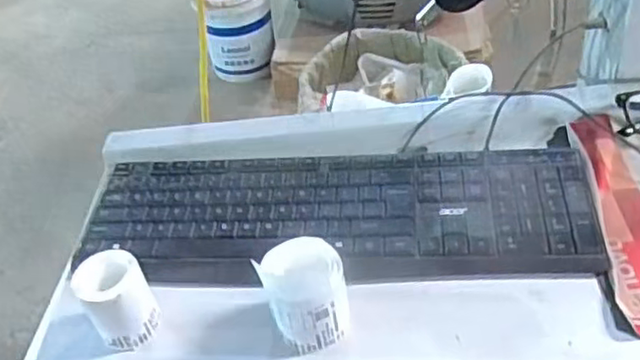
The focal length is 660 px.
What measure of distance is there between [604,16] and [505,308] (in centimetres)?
32.9

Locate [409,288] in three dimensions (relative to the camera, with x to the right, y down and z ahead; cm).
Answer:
(6.7, 8.2, 50.1)

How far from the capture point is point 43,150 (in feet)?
7.894

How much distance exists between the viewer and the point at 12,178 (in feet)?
7.557

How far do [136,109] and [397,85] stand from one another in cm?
141.0

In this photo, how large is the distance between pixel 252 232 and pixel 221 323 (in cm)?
7.8

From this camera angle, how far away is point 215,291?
53.3cm

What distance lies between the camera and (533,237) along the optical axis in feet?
1.674

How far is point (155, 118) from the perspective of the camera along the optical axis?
8.329 ft

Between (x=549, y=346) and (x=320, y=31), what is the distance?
7.013ft

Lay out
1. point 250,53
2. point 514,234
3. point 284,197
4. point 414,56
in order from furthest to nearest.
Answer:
1. point 250,53
2. point 414,56
3. point 284,197
4. point 514,234

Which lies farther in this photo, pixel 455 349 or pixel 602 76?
pixel 602 76

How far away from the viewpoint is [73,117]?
8.298ft

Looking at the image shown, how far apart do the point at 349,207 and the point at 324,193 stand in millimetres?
29

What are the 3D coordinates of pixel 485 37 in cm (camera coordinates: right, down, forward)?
(59.1, -50.7, 236.5)

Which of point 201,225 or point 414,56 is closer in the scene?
point 201,225

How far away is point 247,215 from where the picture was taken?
56.4 centimetres

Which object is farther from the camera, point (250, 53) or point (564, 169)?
point (250, 53)

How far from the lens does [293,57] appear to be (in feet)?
7.810

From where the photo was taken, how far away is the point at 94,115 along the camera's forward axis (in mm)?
2535

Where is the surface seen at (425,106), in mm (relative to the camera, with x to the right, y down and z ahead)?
(104, -73, 656)

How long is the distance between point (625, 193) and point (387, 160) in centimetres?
20.1

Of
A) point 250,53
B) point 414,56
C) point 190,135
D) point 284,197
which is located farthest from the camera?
point 250,53
